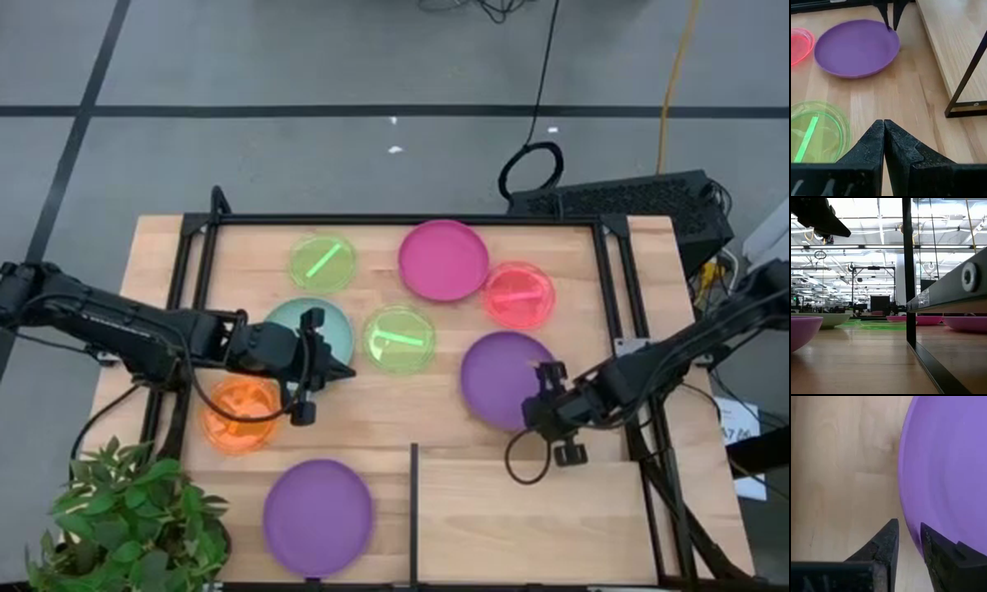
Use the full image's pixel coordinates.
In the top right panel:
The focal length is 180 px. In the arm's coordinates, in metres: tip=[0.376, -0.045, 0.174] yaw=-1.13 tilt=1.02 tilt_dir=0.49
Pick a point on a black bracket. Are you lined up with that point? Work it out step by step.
Black bracket: pixel (971, 67)
Spot straight below the gripper: (886, 190)
Error right in the picture ~ 0.109 m
Error up in the picture ~ 0.104 m
Picture right, in the arm's axes = (cos(yaw), sin(yaw)) = (cos(-1.13), sin(-1.13)) = (0.427, -0.904)
Picture up, in the arm's axes = (-sin(yaw), cos(yaw)) = (0.904, 0.427)
Move = error right * picture right + error up * picture up = 0.109 * (0.427, -0.904) + 0.104 * (0.904, 0.427) = (0.141, -0.054) m
Goal = tip + move = (0.376, -0.045) + (0.141, -0.054) = (0.517, -0.099) m
Distance to move = sqrt(0.141**2 + (-0.054)**2) = 0.151 m
Lined up (within 0.02 m)? 0.151 >= 0.02, so no
